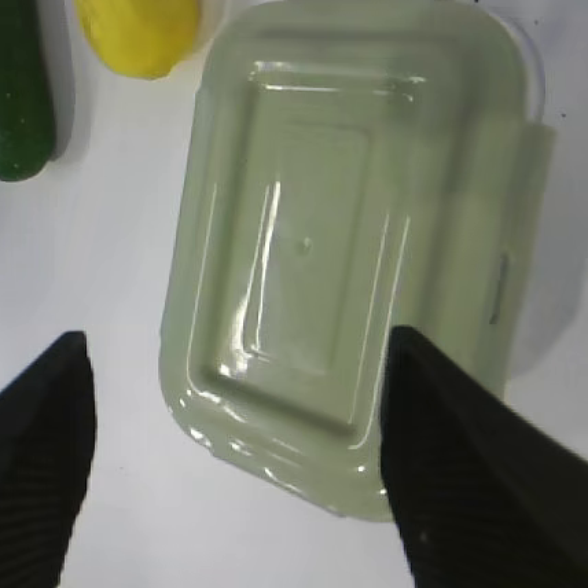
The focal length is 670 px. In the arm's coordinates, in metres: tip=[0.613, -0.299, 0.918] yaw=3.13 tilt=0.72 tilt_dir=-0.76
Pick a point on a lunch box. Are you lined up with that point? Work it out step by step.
Lunch box: pixel (346, 252)
Spot straight below the gripper: (435, 317)
Offset right in the picture ≈ -0.008 m
Offset up in the picture ≈ 0.023 m
Picture right, in the arm's axes = (cos(yaw), sin(yaw)) = (cos(3.13), sin(3.13)) = (-1.000, 0.012)
Picture up, in the arm's axes = (-sin(yaw), cos(yaw)) = (-0.012, -1.000)
Move = offset right * picture right + offset up * picture up = -0.008 * (-1.000, 0.012) + 0.023 * (-0.012, -1.000) = (0.008, -0.023) m
Target = tip + move = (0.613, -0.299) + (0.008, -0.023) = (0.621, -0.322) m
Length of the move = sqrt(0.008^2 + (-0.023)^2) = 0.024 m
Lined up (within 0.02 m)? 0.024 >= 0.02, so no
